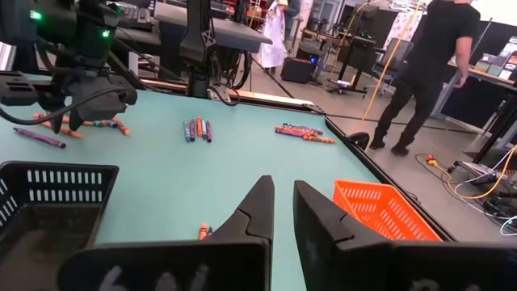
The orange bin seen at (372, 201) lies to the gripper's right.
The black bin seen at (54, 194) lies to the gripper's left.
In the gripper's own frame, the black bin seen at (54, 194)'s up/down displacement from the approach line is 103mm down.
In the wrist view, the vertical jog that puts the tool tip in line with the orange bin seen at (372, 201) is 176mm down.
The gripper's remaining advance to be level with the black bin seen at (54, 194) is 169mm.
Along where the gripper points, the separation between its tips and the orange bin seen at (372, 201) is 269mm.
